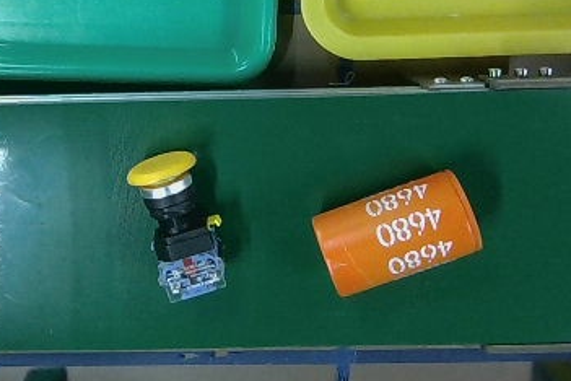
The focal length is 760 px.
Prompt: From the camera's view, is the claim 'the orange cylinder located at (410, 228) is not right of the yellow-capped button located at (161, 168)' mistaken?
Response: Yes.

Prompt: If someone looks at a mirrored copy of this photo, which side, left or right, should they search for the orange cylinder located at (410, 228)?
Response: Left.

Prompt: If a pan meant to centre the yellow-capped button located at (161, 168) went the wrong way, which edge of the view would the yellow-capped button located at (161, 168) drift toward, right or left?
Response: Left.

